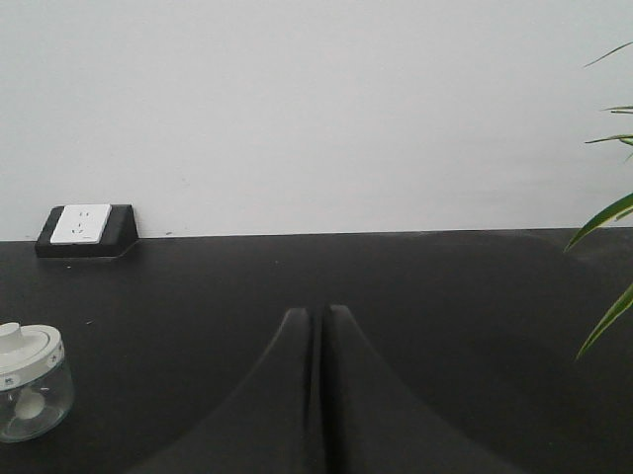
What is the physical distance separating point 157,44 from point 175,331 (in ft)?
1.583

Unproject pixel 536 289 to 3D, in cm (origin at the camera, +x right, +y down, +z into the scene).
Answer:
(30.1, 9.6, 67.3)

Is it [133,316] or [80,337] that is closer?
[80,337]

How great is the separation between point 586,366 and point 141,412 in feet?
1.470

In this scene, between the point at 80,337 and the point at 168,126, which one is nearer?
the point at 80,337

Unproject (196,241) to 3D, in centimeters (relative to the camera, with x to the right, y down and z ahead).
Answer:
(-22.1, 4.0, 89.3)

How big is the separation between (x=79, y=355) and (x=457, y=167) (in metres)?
0.655

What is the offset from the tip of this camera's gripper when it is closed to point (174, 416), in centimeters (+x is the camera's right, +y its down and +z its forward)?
(-13.4, 15.5, 33.9)

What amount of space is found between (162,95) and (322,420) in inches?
32.13

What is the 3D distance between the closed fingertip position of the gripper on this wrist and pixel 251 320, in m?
0.515

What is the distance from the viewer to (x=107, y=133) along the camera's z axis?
86.5cm

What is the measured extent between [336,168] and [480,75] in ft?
0.931

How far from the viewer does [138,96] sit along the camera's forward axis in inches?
33.08

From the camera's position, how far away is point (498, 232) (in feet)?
2.873

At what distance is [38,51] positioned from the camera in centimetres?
82.0

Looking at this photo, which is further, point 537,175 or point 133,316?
point 537,175

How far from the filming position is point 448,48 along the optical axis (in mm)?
800

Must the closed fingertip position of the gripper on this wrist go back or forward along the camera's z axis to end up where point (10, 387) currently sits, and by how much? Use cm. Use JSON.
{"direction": "forward", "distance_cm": 29.1}

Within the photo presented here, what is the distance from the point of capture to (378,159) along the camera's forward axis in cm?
86.5

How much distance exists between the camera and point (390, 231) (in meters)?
0.905

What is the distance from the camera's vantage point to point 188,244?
88.4 centimetres

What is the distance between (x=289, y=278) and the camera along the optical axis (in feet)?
2.386

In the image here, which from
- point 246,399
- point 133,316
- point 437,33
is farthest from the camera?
point 437,33

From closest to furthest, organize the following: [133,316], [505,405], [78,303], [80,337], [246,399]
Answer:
[246,399] < [505,405] < [80,337] < [133,316] < [78,303]

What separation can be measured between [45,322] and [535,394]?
591 millimetres

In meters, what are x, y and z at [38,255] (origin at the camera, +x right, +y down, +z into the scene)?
(-0.483, 0.062, 0.849)

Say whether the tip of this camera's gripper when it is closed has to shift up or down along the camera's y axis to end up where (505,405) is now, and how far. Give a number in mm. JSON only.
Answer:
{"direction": "down", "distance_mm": 143}
